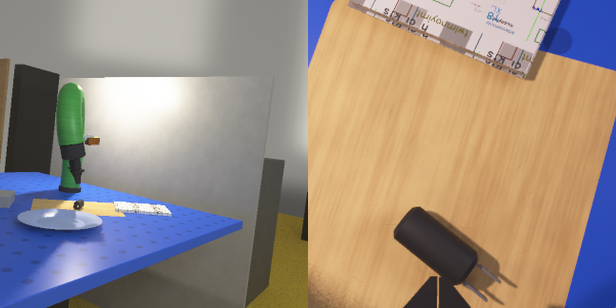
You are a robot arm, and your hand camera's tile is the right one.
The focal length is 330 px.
[INFO] the plug distance along gripper axis: 5.6 cm
